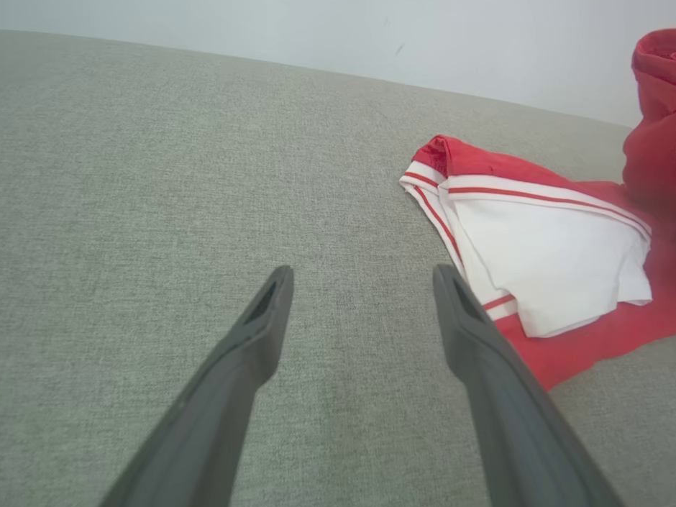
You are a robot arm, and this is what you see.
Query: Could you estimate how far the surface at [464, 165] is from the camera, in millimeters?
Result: 230
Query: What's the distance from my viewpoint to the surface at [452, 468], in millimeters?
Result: 159
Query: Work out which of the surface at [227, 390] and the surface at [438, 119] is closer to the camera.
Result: surface at [227, 390]
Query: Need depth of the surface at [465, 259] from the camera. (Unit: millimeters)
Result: 221
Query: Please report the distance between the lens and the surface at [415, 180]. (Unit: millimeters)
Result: 254
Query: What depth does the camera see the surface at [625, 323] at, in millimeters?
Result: 211
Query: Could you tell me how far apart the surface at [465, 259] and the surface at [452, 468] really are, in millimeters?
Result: 121
